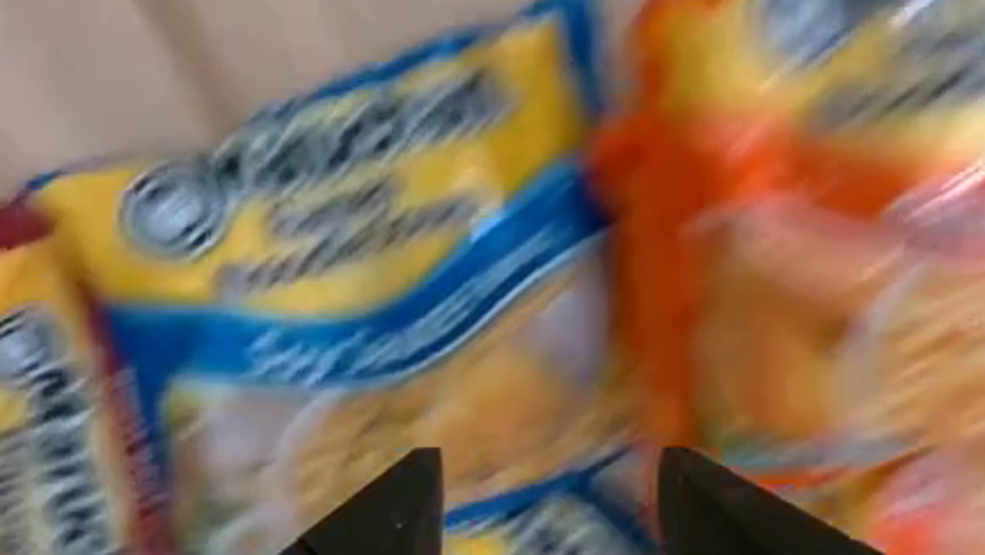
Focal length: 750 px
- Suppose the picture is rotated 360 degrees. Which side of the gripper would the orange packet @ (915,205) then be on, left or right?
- Right.
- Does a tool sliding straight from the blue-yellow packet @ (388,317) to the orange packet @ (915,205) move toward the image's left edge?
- No.
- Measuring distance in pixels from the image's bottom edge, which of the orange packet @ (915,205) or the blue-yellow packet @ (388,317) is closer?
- The blue-yellow packet.
